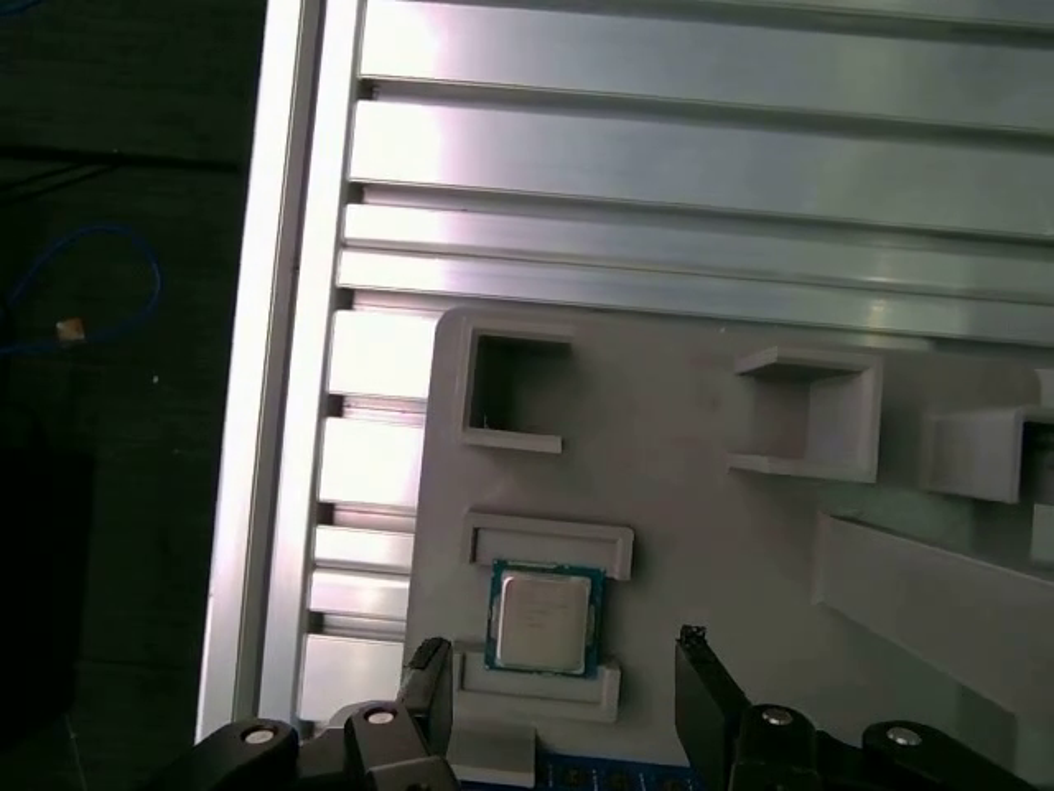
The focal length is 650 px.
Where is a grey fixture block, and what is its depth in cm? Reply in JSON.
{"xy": [496, 536], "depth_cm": 22.3}
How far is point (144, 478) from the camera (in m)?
1.105
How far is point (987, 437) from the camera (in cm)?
20.1
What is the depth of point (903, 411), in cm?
23.2
